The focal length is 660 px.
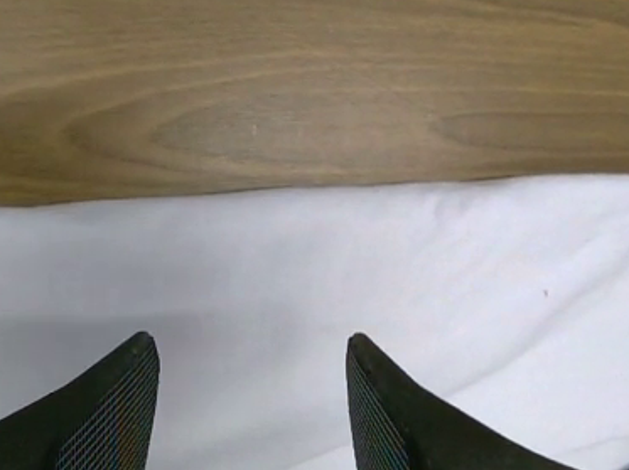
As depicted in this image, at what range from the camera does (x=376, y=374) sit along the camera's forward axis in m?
0.115

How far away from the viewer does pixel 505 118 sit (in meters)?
0.242

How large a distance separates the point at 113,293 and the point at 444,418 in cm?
11.6

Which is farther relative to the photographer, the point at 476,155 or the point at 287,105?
the point at 476,155

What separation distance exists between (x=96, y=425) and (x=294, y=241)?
111 millimetres

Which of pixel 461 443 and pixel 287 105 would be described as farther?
pixel 287 105

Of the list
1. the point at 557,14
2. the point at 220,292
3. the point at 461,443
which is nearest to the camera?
the point at 461,443

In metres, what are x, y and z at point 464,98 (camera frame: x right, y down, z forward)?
(0.051, -0.047, 0.233)

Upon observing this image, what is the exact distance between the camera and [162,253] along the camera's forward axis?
18.5cm

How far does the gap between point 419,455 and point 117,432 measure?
0.054m

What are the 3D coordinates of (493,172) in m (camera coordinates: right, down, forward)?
(0.064, -0.022, 0.242)

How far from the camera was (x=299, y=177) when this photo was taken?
20.9cm

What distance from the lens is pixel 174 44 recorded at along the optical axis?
0.187m

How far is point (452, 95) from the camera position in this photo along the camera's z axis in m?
0.231

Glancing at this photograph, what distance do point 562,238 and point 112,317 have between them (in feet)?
0.530

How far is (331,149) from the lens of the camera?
21.2 centimetres

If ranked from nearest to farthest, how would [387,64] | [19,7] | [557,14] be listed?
[19,7], [387,64], [557,14]

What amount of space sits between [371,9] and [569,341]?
144mm

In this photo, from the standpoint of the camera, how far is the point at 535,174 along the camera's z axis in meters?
0.249

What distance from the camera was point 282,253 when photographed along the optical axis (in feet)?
0.655

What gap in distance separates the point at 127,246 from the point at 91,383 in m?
0.076

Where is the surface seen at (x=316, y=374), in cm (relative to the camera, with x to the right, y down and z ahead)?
(0.0, 4.5, 21.2)
